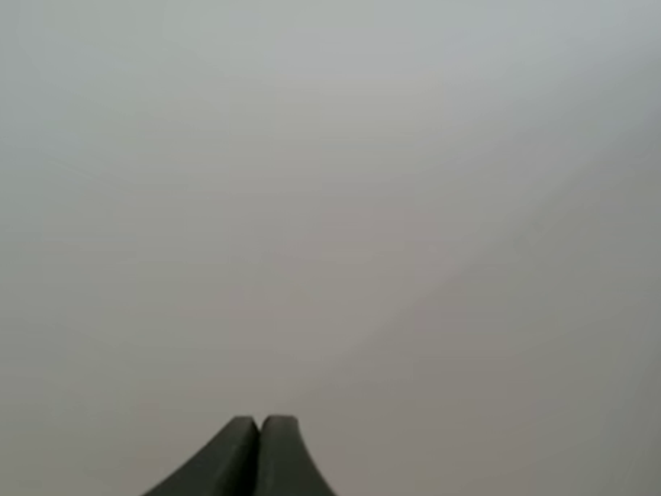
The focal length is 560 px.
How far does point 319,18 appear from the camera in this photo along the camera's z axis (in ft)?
1.424

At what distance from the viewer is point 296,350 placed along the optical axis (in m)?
0.441

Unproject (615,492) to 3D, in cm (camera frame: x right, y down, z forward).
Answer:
(24.0, 20.6, 45.8)

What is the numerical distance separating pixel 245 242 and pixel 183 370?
11.2cm

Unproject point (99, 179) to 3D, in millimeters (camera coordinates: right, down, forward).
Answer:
(-175, -52, 428)

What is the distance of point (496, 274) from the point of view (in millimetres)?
448

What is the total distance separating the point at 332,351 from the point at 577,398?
20.6 centimetres

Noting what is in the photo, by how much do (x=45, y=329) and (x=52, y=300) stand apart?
0.078 feet

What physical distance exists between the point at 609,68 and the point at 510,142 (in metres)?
0.099

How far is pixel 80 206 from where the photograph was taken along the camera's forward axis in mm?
428

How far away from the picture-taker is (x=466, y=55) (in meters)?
0.445

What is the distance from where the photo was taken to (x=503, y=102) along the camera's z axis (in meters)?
0.447

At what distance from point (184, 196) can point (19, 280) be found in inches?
5.65

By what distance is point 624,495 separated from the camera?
18.03 inches

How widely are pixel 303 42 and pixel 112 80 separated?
0.479ft

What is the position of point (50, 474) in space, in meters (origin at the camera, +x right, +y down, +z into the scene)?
(-0.225, 0.182, 0.434)

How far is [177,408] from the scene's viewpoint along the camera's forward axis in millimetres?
437

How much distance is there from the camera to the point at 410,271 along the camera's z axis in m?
0.445
